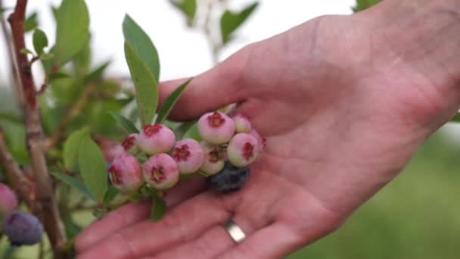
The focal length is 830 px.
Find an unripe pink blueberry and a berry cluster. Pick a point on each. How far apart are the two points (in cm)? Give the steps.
Unripe pink blueberry: pixel (126, 173), depth ≈ 29.8 cm
Berry cluster: pixel (189, 155), depth ≈ 30.1 cm
Offset across the image ≈ 2.3 cm
Depth offset = 30.1 - 29.8 = 0.3 cm
Distance = √(offset across the image² + depth offset²) = √(2.3² + 0.3²) = 2.3 cm
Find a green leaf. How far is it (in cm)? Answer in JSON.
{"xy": [142, 85], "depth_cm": 30.1}
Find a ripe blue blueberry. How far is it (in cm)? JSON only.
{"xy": [228, 178], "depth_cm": 33.2}
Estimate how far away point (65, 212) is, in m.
0.36
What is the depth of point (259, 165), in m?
0.36
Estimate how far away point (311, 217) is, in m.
0.33
